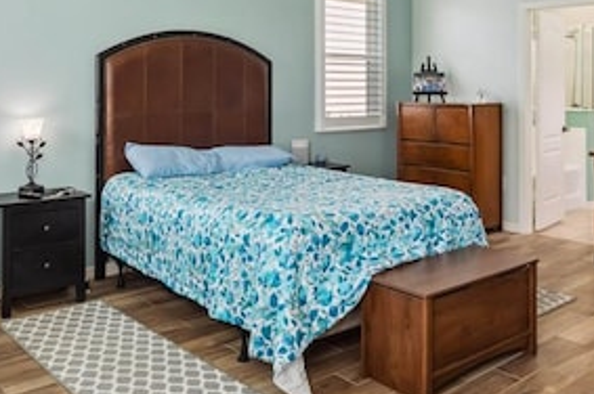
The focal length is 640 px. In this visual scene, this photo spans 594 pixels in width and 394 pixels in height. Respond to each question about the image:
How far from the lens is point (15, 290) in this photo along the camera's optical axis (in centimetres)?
403

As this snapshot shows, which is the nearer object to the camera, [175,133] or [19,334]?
[19,334]

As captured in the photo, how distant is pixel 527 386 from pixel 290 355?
1.15 m

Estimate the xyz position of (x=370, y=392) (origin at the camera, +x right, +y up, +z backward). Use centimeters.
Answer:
(34, -90, -315)

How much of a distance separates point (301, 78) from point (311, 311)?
10.7 feet

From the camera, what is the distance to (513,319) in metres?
3.43

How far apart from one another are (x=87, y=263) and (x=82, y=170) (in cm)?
66

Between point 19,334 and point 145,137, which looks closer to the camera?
point 19,334

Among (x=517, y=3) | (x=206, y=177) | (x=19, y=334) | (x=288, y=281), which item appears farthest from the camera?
(x=517, y=3)

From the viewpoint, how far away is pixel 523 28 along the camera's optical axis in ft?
19.5

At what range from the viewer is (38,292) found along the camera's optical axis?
4.15m

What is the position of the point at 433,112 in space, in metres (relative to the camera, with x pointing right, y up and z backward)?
(1.33, 0.85, -6.20)

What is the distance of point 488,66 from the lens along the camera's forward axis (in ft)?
20.7

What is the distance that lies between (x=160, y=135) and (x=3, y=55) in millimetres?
1268

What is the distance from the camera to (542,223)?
6.45 metres

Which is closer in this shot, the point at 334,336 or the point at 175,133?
the point at 334,336

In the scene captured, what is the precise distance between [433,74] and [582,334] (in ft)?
10.7

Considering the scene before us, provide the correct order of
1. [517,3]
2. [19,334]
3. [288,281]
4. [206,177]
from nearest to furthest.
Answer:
1. [288,281]
2. [19,334]
3. [206,177]
4. [517,3]

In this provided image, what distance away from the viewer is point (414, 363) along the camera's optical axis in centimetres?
303

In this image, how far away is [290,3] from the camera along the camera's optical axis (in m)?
5.73

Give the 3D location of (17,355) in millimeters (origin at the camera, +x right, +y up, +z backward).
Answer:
(-1479, -818, -3517)

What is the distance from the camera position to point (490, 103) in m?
6.13

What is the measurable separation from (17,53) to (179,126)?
132 cm
